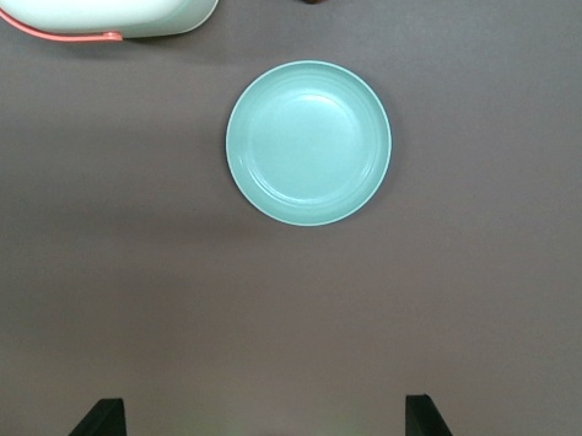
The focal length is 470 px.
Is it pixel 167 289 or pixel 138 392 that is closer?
pixel 167 289

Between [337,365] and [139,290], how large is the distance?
30.0 cm

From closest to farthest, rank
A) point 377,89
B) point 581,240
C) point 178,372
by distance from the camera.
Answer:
1. point 377,89
2. point 581,240
3. point 178,372

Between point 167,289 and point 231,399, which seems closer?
point 167,289

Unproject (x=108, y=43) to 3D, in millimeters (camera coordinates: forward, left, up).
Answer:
(569, 217, 208)

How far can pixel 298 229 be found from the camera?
0.62m

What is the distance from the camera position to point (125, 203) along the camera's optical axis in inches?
24.53

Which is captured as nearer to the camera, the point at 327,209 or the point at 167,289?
the point at 327,209

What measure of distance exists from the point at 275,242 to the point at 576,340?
1.479ft

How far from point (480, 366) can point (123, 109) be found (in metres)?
0.60

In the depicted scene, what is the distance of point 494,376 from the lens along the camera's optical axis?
0.68 meters

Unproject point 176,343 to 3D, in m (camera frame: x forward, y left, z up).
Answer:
(0.678, 0.165, -0.180)

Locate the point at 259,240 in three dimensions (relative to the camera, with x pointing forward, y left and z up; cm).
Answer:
(63.1, 4.1, -3.0)

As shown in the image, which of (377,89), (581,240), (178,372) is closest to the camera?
(377,89)

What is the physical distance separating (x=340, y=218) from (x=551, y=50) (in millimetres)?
319

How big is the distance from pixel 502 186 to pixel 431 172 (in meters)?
0.09

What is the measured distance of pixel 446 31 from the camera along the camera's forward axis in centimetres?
55.2

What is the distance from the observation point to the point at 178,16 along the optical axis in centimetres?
43.0

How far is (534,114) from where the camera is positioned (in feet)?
1.88

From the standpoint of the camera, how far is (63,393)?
70.9 cm

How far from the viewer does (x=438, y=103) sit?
57.5cm

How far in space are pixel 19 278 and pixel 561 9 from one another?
772mm

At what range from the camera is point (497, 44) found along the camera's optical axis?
554 mm
